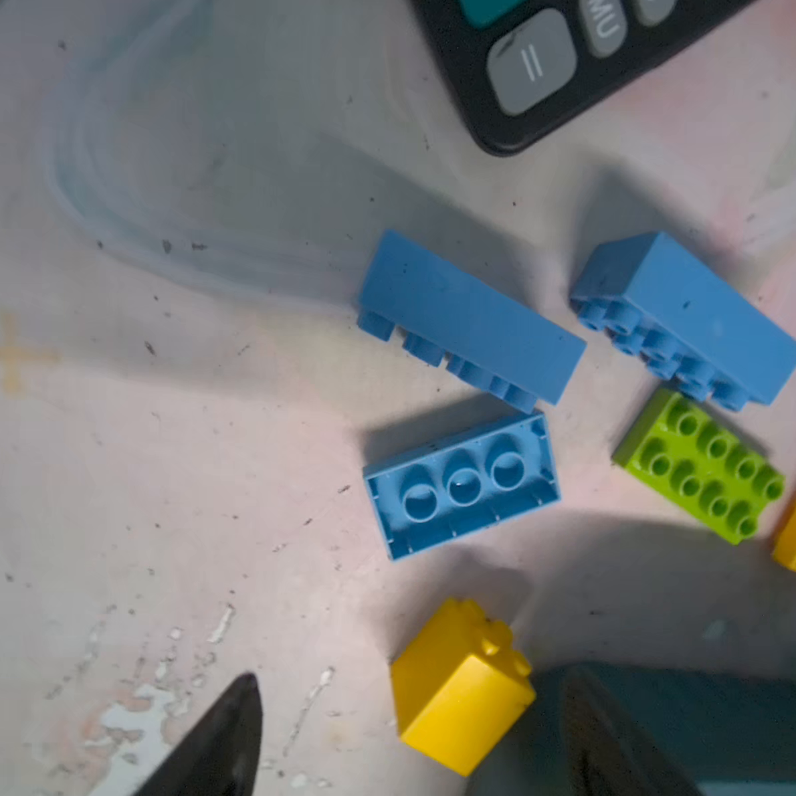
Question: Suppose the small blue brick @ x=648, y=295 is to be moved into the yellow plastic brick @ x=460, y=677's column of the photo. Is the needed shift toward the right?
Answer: no

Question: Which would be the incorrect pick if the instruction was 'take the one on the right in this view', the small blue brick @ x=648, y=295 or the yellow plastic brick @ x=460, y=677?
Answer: the yellow plastic brick

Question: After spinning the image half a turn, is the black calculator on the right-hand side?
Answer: no

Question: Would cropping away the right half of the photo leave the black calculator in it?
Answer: no

